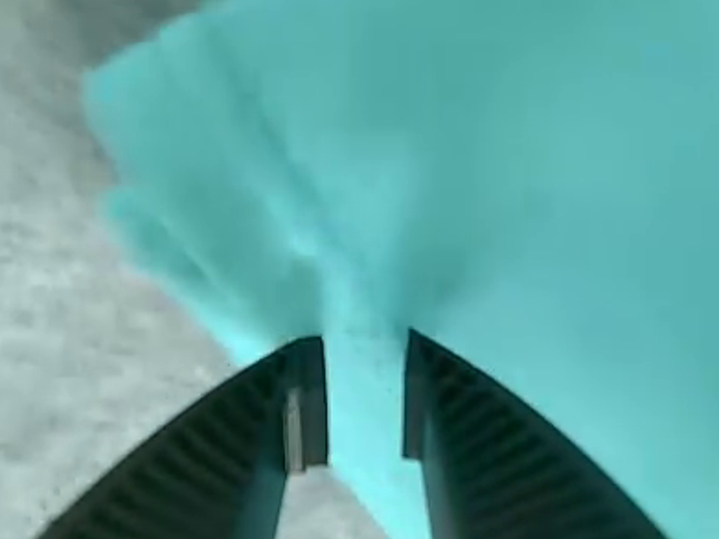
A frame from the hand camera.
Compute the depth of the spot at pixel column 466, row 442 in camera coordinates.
Approximately 0.105 metres.
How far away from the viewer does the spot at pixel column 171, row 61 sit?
It's about 0.112 metres away.
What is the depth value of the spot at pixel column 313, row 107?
Maybe 0.117 metres.
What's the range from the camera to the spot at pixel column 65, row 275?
Looks like 0.129 metres.
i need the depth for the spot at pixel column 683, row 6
Its depth is about 0.113 metres.
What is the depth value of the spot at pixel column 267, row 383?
Depth: 0.118 metres.
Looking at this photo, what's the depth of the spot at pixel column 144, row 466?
I'd say 0.101 metres.
